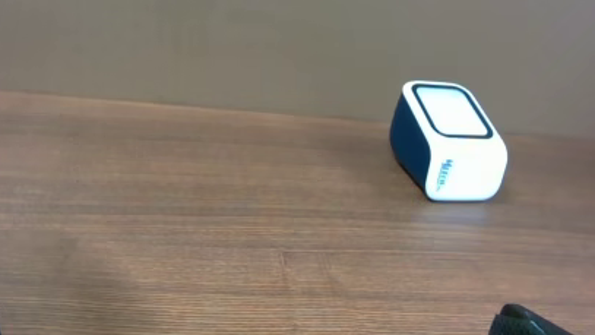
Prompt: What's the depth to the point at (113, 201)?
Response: 40.6 cm

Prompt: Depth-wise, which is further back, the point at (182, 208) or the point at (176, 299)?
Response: the point at (182, 208)

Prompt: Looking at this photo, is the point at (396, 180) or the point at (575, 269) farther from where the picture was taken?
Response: the point at (396, 180)

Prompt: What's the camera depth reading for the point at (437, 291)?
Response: 38.2 cm

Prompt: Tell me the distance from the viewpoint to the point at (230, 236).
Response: 39.5 cm

